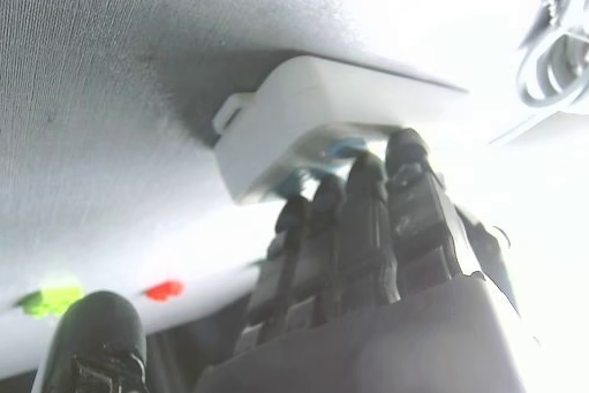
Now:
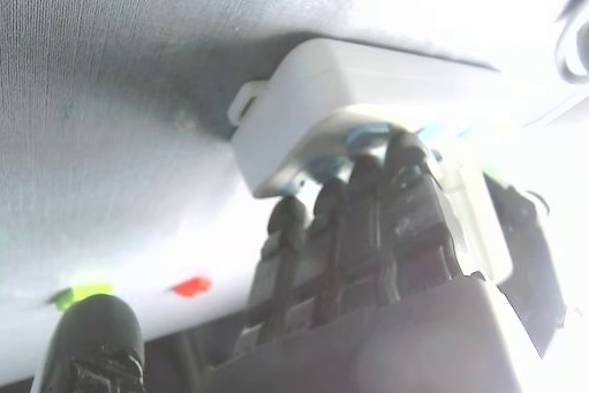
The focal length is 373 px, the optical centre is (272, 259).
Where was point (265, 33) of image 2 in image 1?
[251, 50]
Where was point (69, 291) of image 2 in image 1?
[38, 294]
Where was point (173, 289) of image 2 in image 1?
[145, 293]
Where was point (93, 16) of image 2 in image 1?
[85, 27]
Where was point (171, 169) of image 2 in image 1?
[151, 175]
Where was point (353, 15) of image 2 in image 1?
[334, 36]
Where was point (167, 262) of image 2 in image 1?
[141, 265]
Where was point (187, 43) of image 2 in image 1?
[175, 56]
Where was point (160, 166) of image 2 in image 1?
[141, 171]
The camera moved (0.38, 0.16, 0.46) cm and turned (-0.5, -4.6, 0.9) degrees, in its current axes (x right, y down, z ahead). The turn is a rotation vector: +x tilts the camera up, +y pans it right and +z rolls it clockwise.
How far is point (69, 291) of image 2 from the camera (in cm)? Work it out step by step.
In image 1: (38, 294)
Lens distortion: small
Without the rotation = (38, 294) rotated by (0.5, 4.6, -0.9) degrees = (78, 292)
Shift in x = 78 − 69 = 9 px, too small to triangulate
Depth ≈ 27.0 cm
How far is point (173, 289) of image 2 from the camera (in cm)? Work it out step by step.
In image 1: (145, 293)
Lens distortion: small
Without the rotation = (145, 293) rotated by (0.5, 4.6, -0.9) degrees = (178, 291)
Shift in x = 178 − 173 = 5 px, too small to triangulate
Depth ≈ 39.2 cm
